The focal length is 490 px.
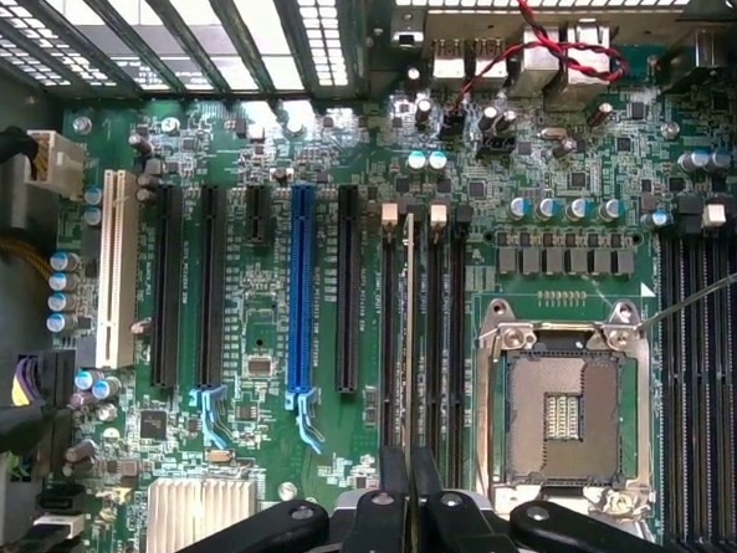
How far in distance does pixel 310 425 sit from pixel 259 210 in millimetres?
97

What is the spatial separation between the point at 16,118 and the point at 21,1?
0.228ft

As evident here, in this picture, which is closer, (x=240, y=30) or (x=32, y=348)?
(x=240, y=30)

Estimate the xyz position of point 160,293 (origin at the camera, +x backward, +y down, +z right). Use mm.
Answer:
(-215, 8, -92)

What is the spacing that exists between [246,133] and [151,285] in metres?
0.08

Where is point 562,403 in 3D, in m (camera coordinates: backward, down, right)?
(-0.215, 0.056, 0.086)

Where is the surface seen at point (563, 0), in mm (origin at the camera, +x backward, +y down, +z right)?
(-184, -104, 74)

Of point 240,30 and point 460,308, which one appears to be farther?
point 460,308

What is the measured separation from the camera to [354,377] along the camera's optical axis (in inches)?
8.50

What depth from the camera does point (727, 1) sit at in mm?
182

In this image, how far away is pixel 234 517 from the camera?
212 millimetres

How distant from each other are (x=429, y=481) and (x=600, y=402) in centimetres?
13.4

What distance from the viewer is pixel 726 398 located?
212mm

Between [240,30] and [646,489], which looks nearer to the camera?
[240,30]

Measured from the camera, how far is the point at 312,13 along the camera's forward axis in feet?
0.53

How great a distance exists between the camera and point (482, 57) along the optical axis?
0.691 ft

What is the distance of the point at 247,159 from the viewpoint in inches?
8.93

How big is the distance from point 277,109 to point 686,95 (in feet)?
0.62

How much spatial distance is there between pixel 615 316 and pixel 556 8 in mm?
131

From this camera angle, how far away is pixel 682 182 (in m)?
0.22

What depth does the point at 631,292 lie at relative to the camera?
21.8 cm
